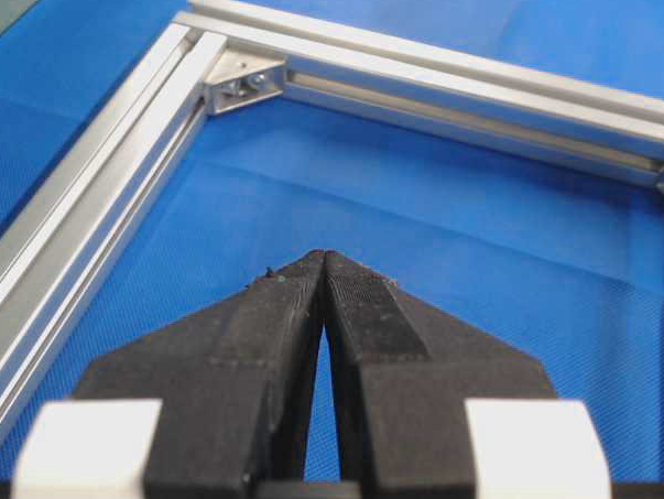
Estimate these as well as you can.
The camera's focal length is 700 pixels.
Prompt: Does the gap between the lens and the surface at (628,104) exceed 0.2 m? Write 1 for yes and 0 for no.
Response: 1

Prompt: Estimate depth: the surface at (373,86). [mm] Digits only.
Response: 328

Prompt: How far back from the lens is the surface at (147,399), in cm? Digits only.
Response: 7.0

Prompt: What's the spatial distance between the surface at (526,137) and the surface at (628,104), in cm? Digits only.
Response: 4.6

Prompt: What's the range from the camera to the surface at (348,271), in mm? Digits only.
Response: 132

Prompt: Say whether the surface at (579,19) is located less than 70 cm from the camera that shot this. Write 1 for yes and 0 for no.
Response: 1

